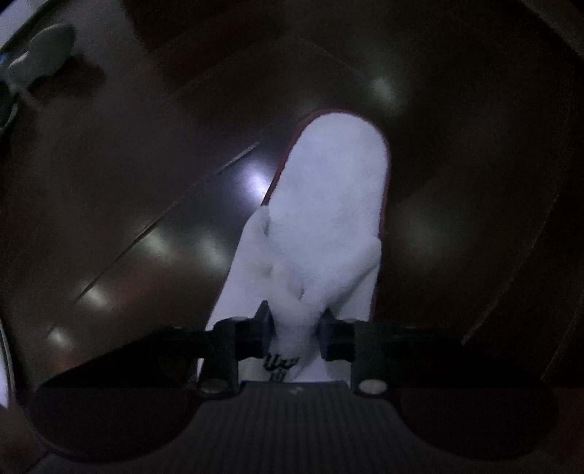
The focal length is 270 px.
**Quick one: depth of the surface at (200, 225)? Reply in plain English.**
The range from the camera to the surface at (200, 225) is 0.192 m.

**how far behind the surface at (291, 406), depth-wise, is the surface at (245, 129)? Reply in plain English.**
The offset in depth of the surface at (245, 129) relative to the surface at (291, 406) is 0.159 m.

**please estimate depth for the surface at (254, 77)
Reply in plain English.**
The surface at (254, 77) appears at a camera distance of 0.225 m.

